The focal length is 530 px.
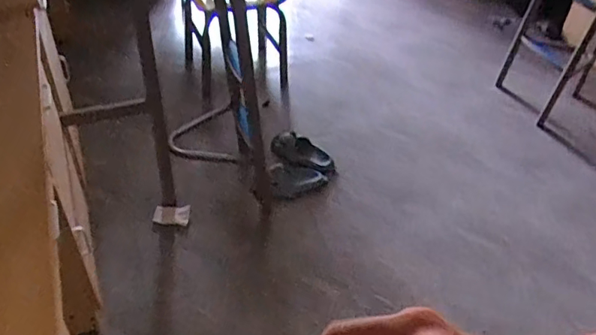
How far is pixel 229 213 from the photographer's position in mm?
1729

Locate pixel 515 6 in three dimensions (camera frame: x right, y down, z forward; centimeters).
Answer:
(88.1, -65.2, 215.5)

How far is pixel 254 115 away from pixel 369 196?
506 millimetres

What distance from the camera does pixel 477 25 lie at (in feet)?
7.836

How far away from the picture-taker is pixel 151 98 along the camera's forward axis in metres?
1.549

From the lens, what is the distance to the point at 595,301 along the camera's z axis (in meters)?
1.519

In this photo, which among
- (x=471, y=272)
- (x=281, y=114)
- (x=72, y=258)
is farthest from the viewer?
(x=281, y=114)

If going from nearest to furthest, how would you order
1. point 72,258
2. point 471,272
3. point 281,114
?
point 72,258, point 471,272, point 281,114

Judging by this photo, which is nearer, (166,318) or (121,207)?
(166,318)

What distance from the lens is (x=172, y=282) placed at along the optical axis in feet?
4.955

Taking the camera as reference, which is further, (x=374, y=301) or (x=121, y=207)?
(x=121, y=207)

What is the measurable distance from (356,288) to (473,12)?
4.795ft

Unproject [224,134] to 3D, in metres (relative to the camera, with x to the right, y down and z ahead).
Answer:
(-0.264, -0.117, 1.901)

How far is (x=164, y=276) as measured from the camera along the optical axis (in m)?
1.517

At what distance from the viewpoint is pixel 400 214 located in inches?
69.87

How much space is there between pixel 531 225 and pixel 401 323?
1564mm

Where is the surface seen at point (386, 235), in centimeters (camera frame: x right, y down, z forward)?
(28.1, 21.4, 167.9)

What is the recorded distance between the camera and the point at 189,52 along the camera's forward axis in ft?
7.764

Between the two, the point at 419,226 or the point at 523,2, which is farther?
the point at 523,2

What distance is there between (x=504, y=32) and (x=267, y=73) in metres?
1.054

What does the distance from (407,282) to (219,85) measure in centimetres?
121.9

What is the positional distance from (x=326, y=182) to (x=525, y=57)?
1.040 metres

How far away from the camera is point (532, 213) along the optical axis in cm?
174.7
